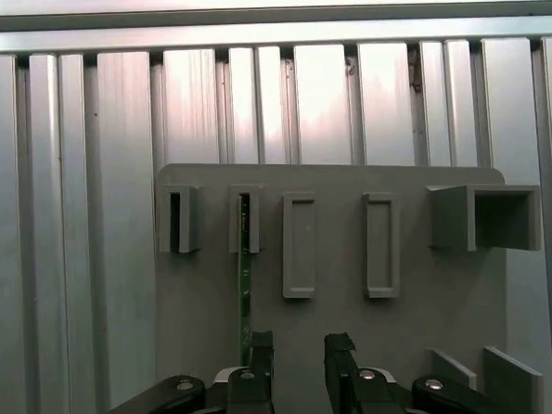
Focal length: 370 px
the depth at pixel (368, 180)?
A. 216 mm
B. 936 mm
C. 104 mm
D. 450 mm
A
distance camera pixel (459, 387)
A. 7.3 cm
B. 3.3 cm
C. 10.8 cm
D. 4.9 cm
C
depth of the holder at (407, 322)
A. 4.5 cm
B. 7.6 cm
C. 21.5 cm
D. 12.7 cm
C
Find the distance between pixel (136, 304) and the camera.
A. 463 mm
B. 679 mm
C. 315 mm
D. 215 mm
D
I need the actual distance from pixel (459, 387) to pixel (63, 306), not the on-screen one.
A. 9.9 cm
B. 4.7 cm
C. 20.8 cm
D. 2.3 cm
C
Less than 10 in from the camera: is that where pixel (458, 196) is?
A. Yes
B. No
A
